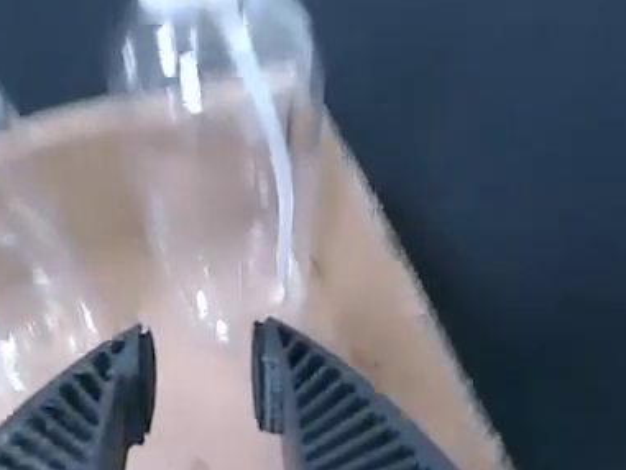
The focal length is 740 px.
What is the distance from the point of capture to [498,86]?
26.0cm

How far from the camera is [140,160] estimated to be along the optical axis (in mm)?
190

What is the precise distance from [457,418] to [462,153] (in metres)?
0.113

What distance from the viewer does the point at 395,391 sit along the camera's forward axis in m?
0.177

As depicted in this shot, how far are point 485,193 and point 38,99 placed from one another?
5.87 inches

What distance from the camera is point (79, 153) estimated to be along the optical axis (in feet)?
0.593

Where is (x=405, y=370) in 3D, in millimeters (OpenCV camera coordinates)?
(20, 30, 169)

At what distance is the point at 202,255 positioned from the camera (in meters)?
0.205

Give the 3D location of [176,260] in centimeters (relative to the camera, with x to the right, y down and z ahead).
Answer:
(-3.8, 0.7, 20.6)

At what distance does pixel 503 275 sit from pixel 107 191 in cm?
11.4

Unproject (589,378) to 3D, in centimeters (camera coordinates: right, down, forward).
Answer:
(7.2, 3.8, 20.4)

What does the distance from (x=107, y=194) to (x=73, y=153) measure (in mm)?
19

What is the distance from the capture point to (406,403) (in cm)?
17.2

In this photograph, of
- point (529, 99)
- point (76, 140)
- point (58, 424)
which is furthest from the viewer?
point (529, 99)

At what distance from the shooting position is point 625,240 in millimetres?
228

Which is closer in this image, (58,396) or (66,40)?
(58,396)

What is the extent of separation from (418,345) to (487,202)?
0.283 feet

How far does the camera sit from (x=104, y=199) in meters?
0.197

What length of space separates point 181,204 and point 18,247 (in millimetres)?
45

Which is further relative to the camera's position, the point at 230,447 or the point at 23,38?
the point at 23,38

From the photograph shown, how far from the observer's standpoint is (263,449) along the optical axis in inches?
7.20

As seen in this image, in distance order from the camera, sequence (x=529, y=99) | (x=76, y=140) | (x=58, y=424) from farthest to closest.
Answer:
(x=529, y=99), (x=76, y=140), (x=58, y=424)

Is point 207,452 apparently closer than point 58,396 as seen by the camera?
No
